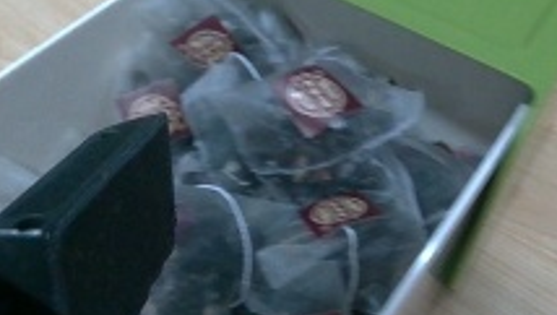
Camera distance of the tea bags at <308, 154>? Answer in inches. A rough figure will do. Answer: Looks like 6 in.
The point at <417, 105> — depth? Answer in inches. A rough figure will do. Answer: Maybe 6 in.
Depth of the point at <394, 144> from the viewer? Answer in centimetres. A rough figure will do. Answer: 17 cm or so.
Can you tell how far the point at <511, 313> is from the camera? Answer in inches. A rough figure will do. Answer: Depth: 9 in.
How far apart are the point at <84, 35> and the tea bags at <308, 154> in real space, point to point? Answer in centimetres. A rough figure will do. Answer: 9 cm or so.
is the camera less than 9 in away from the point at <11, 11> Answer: no
